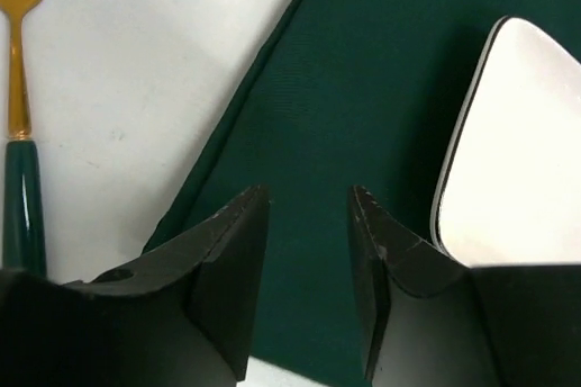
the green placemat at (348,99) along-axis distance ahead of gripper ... 8 centimeters
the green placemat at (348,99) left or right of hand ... right
